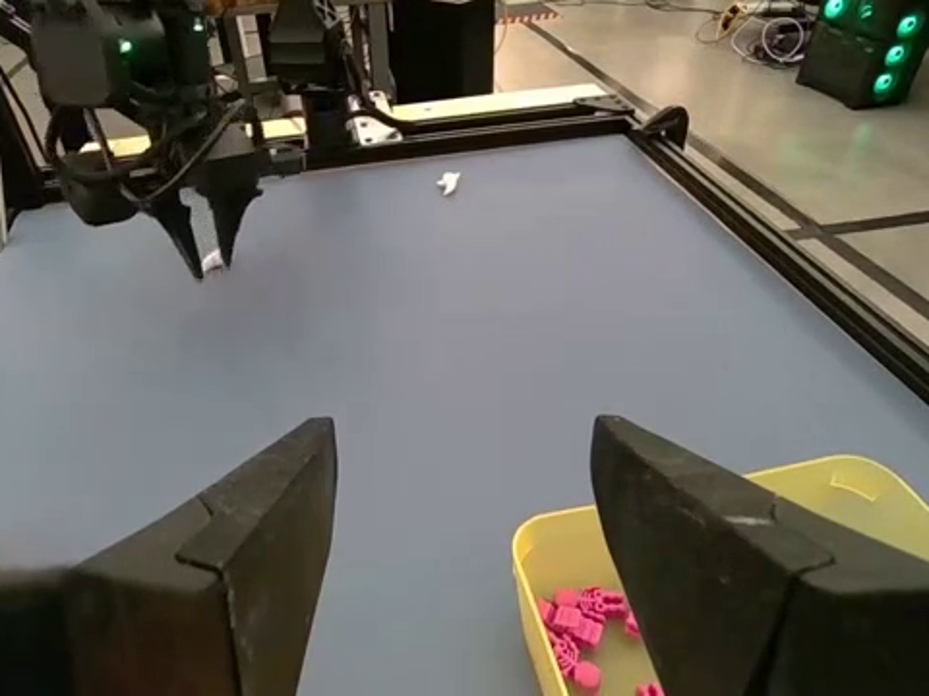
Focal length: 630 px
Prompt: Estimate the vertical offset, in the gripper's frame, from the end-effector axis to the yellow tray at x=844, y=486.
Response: down by 11.8 centimeters

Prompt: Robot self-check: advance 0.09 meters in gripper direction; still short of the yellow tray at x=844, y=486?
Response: yep

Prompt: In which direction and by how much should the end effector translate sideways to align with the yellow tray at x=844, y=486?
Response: right by 20.5 centimeters

